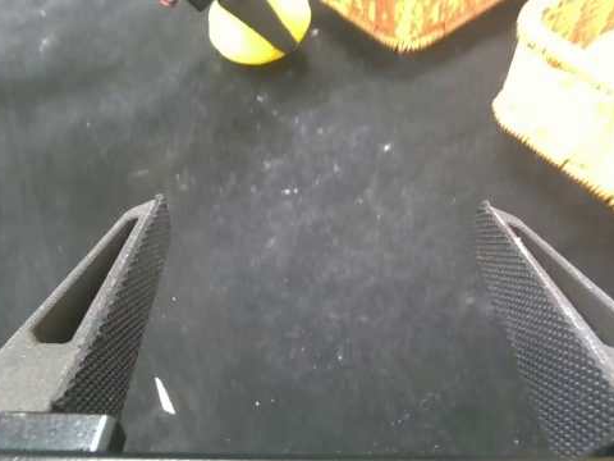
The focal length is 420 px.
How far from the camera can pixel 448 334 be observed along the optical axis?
22.2 centimetres

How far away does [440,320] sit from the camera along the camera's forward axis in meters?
0.227

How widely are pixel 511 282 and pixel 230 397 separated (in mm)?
165

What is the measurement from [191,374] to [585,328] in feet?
0.656

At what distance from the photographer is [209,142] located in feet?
1.068

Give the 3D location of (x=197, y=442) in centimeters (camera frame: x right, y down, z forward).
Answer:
(-5.7, 11.1, 21.3)

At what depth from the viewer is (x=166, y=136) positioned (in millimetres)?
338

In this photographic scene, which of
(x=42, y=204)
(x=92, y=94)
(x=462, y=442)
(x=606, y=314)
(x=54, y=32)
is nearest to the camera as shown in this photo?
(x=606, y=314)

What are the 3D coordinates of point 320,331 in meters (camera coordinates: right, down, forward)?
(0.007, 0.057, 0.234)

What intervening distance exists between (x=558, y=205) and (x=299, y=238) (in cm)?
15.5

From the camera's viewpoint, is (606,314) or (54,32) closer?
(606,314)

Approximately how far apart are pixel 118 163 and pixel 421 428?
0.287 meters

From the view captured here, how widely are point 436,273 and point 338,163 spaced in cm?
10.4

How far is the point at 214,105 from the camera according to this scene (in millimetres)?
347

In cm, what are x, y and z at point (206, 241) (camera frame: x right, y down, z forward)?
(-6.8, 0.7, 27.8)

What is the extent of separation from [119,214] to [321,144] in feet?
0.519

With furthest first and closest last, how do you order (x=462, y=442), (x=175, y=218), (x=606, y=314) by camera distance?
(x=175, y=218) → (x=462, y=442) → (x=606, y=314)

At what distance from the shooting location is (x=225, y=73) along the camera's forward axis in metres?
0.367

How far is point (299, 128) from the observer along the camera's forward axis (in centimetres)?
31.8

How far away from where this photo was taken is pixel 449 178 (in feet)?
0.894

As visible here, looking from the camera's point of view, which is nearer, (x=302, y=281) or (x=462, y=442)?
(x=462, y=442)

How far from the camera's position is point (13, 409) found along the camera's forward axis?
0.069 metres

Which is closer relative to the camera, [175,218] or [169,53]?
[175,218]
